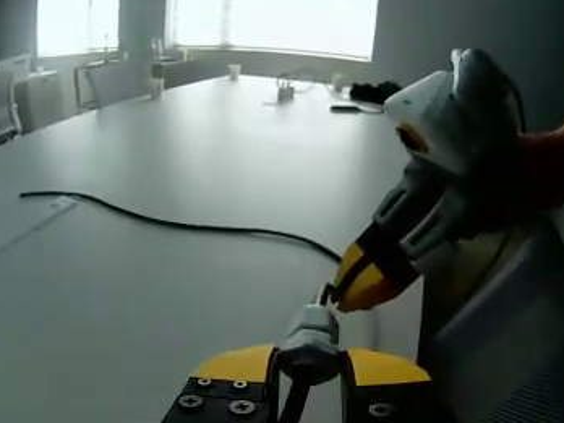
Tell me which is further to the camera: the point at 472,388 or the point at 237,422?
the point at 472,388

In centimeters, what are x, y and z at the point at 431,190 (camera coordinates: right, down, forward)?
(11.4, -1.5, 24.3)

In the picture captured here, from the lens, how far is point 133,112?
3.673ft

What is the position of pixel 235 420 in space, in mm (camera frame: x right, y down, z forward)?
(-12, 51, 72)

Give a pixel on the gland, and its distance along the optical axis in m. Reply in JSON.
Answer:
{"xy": [307, 339], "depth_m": 0.116}

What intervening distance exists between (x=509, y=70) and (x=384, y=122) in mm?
1358

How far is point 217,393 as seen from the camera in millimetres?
83

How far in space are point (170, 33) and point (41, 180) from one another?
9.105ft

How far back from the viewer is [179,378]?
0.276 meters

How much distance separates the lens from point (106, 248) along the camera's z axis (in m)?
0.434

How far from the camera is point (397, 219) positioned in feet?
0.828

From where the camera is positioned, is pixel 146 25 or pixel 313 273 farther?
pixel 146 25

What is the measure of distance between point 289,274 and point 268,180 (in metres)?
0.280

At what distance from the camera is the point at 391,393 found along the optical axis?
78mm

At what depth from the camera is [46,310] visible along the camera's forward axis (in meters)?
0.319

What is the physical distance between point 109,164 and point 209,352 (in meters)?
0.558

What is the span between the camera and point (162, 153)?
77.0 cm

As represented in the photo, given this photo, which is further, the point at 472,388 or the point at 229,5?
the point at 229,5
